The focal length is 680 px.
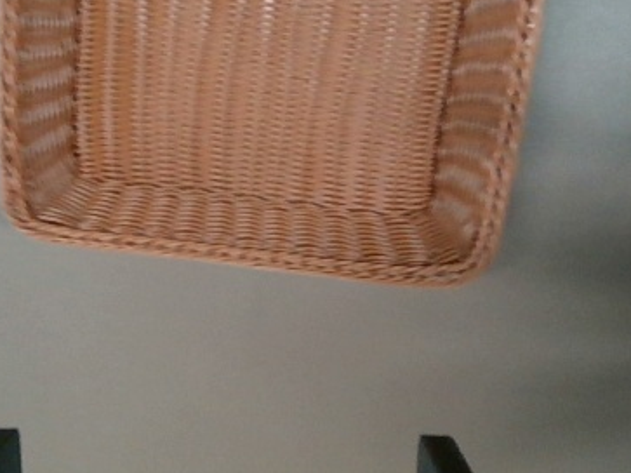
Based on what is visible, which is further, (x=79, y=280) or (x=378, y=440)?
(x=378, y=440)

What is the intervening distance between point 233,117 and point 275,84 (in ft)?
0.129

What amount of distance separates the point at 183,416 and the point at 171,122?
0.825 ft

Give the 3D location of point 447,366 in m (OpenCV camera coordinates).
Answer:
(0.108, 0.106, 0.569)

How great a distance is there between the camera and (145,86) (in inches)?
19.18

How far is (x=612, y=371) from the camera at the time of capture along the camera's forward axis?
0.575 metres

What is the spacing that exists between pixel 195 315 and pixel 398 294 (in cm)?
16.5

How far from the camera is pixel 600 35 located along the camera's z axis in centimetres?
49.7

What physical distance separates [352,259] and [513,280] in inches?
5.88

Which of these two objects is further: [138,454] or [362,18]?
[138,454]

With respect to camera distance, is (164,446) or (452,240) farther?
(164,446)

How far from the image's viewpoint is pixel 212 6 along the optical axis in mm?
474

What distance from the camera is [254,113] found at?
19.61 inches

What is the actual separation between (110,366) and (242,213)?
0.594 ft

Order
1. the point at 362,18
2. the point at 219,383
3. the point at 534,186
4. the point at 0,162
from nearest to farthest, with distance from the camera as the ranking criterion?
the point at 0,162 → the point at 362,18 → the point at 534,186 → the point at 219,383

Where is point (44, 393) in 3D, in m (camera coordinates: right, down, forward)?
(-0.232, 0.135, 0.563)

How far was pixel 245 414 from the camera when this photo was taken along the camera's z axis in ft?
1.887

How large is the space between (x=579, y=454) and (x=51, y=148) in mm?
501

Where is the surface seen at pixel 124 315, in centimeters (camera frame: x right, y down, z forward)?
(-15.7, 6.5, 54.6)

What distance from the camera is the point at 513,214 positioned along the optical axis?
0.534 meters

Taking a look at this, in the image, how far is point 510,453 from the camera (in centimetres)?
59.4

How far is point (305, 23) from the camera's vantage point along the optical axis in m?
0.481

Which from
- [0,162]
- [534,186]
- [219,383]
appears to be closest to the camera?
[0,162]
